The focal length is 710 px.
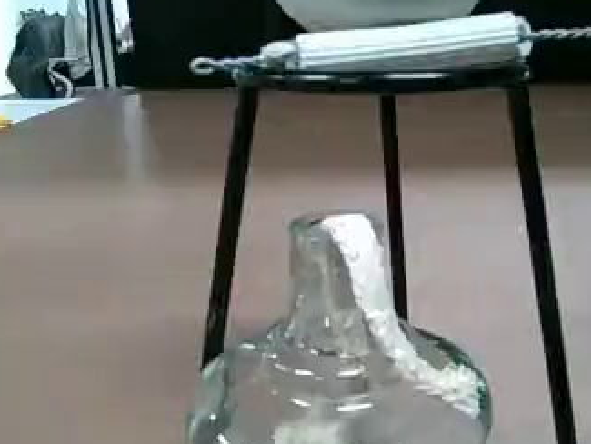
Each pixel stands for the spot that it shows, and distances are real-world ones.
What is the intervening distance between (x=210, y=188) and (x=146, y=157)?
0.169m

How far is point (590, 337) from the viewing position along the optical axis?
30.2 centimetres

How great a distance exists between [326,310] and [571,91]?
3.811 ft

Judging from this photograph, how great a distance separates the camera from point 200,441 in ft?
0.549

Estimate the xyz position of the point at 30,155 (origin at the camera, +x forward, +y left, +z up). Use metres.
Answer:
(0.781, 0.277, 0.069)

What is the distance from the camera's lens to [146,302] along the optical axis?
14.57 inches

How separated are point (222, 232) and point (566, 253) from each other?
0.948 ft

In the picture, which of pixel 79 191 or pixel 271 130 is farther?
pixel 271 130

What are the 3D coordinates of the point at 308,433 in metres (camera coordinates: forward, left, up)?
(0.154, -0.003, -0.047)

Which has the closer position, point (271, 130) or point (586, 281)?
point (586, 281)

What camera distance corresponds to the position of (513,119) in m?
0.173

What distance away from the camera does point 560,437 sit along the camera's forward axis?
0.621 feet

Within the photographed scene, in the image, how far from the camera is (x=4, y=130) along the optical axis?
0.955 meters

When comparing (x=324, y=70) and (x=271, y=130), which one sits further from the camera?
(x=271, y=130)

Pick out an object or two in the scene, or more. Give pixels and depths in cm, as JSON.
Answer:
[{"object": "triangle", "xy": [415, 48], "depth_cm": 16.5}, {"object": "lamp", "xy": [333, 443], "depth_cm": 15.2}]

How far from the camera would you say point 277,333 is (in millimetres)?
166

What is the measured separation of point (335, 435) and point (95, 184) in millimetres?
523

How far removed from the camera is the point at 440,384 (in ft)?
0.506
